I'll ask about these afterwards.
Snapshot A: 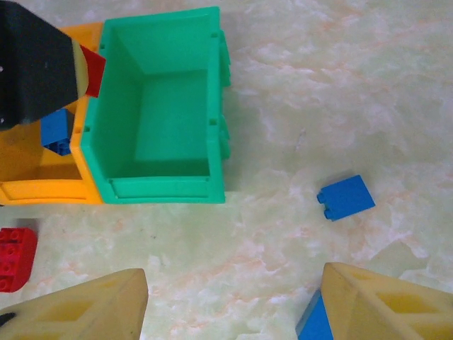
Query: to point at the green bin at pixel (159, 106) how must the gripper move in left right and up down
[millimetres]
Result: Left 84 mm and up 4 mm
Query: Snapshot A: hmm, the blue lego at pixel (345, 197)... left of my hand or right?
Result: Right
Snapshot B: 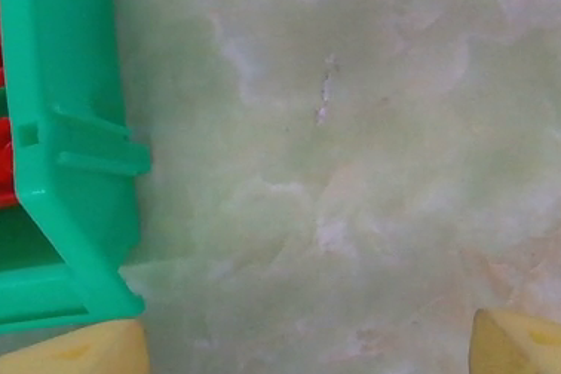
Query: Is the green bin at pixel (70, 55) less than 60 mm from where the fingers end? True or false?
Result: False
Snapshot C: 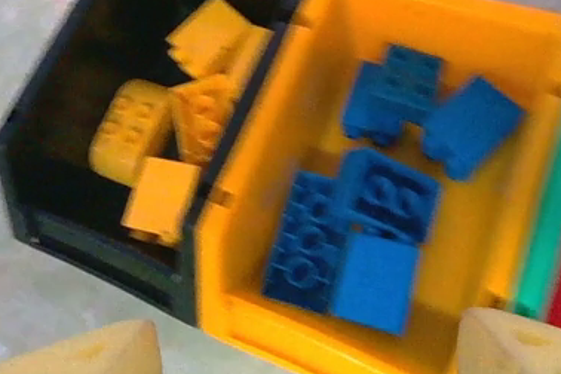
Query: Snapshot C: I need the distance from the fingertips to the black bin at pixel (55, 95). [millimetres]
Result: 245 mm
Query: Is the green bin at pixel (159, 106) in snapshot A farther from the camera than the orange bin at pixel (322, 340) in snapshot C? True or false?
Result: True
